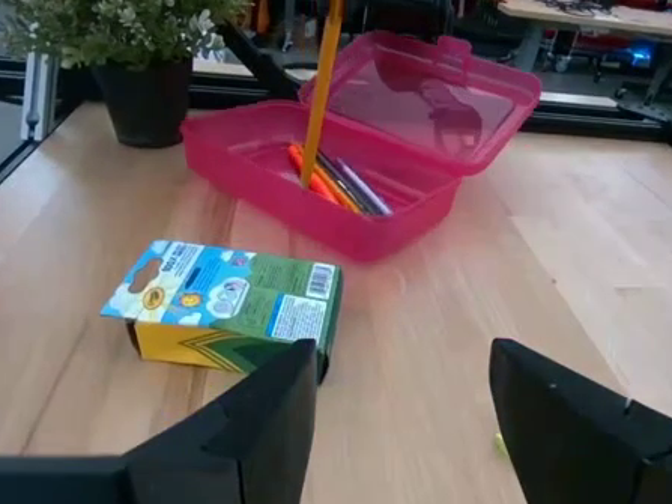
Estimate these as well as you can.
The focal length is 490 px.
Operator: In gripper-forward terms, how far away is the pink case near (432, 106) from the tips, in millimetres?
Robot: 382 millimetres
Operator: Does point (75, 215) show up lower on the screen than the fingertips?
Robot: no
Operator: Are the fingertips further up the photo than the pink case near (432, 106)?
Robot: no
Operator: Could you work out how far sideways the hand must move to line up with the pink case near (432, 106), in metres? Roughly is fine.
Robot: right by 0.06 metres
